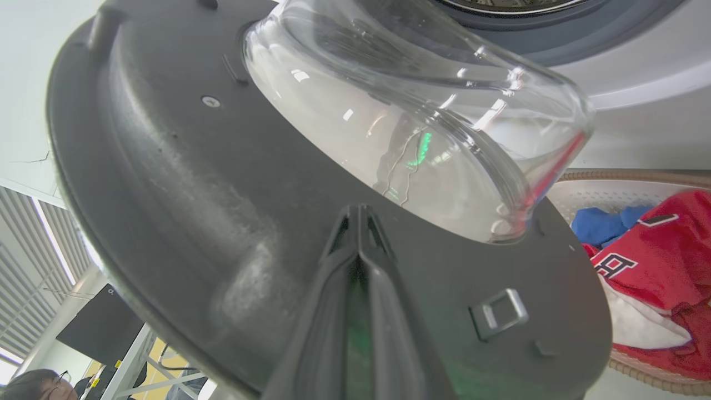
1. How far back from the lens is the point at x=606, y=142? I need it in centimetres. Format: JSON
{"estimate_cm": 41.7}
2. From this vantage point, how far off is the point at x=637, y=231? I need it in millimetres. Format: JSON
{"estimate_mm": 324}
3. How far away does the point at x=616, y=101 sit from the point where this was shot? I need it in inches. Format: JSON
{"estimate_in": 13.0}
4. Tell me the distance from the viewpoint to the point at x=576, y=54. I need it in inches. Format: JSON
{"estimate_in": 12.1}
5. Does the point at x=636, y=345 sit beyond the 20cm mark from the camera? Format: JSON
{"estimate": true}
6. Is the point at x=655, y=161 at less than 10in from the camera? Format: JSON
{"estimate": false}
